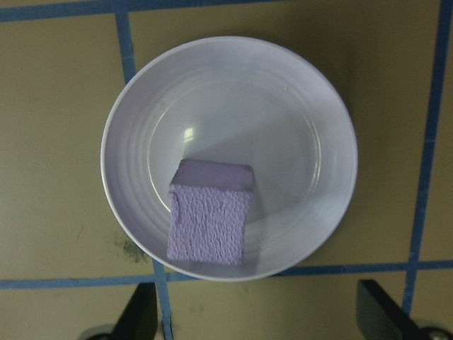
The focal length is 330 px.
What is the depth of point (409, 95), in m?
0.260
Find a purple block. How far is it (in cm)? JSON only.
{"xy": [209, 194], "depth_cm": 22.0}
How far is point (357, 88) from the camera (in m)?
0.260
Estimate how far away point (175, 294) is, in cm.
32.3
